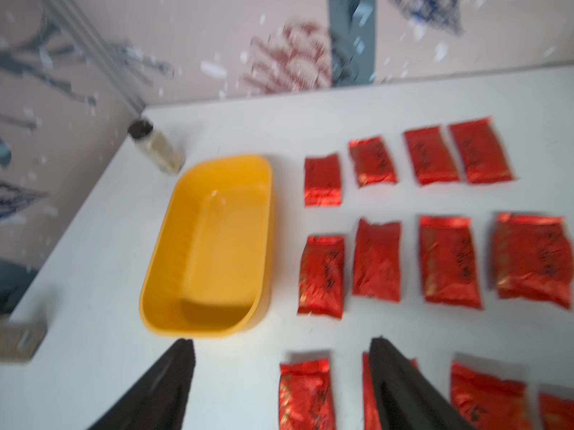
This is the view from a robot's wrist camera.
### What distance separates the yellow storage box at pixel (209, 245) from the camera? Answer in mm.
Its depth is about 384 millimeters.

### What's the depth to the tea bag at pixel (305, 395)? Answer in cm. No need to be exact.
Its depth is about 25 centimeters.

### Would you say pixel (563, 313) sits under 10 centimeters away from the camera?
nope

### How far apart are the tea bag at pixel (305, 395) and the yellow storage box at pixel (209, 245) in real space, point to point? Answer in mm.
Around 233 millimeters.

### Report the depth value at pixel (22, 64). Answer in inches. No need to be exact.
It's roughly 18 inches from the lens.

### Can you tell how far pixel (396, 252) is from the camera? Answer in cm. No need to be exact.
Roughly 30 centimeters from the viewpoint.

